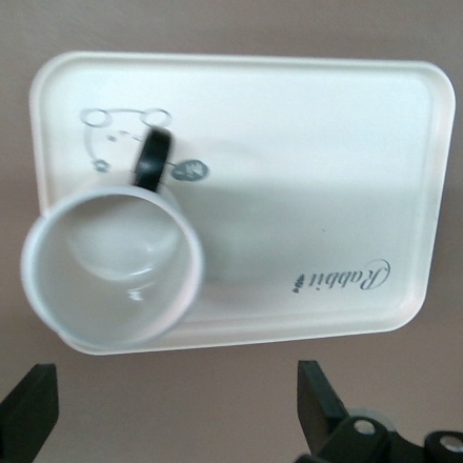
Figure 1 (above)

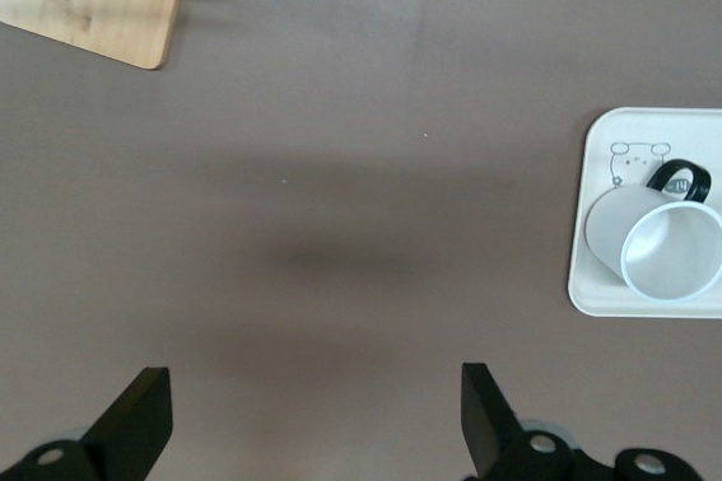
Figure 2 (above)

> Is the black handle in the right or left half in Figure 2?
Right.
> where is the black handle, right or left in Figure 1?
Left.
